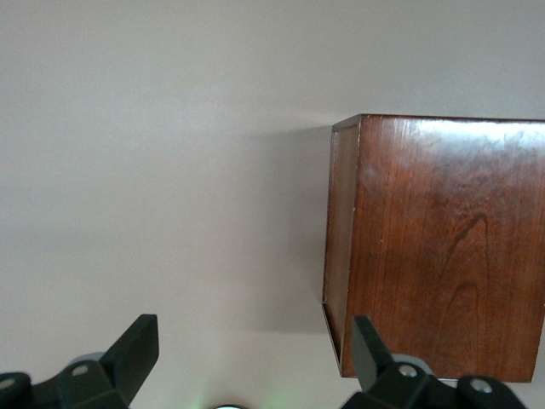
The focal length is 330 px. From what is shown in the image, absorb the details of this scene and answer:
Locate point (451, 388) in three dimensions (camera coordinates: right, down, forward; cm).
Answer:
(5.6, 5.7, 10.3)

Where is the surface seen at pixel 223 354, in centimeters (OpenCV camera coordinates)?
(-10.6, 30.0, 67.2)

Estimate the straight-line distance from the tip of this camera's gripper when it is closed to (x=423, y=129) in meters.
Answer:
0.326

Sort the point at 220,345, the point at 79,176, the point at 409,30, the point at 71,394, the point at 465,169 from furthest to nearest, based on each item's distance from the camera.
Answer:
the point at 220,345
the point at 79,176
the point at 409,30
the point at 465,169
the point at 71,394

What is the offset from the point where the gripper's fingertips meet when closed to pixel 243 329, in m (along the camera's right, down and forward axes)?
(-0.052, 0.181, 0.497)

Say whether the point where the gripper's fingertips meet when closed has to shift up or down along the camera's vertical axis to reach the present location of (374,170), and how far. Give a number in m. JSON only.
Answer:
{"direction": "up", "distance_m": 0.107}

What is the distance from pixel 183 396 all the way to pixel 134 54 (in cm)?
67.8

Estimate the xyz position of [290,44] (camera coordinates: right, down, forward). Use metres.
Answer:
(0.027, -0.282, 0.567)

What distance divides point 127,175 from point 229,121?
215mm

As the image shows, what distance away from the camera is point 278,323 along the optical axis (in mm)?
658

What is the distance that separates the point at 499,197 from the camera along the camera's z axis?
1.301 feet

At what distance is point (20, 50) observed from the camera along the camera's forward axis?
0.574 m

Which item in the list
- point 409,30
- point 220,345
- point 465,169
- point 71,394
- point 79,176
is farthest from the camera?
point 220,345

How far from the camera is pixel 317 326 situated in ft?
2.157

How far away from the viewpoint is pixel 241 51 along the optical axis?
0.570m

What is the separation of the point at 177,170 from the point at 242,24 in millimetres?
279

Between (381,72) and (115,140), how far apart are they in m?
0.492

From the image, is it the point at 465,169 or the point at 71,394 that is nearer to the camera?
the point at 71,394

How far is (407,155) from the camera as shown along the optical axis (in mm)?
390

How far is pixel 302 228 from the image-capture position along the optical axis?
2.043ft

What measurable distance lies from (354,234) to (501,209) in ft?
0.592

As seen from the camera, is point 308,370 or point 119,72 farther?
point 308,370

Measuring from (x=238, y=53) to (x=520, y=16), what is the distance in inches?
18.97

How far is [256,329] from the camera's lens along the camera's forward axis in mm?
661

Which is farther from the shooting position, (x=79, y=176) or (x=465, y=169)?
(x=79, y=176)

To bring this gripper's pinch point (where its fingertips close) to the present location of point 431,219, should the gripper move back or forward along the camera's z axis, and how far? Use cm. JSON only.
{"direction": "forward", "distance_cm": 23.8}

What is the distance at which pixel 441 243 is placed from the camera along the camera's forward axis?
1.337ft
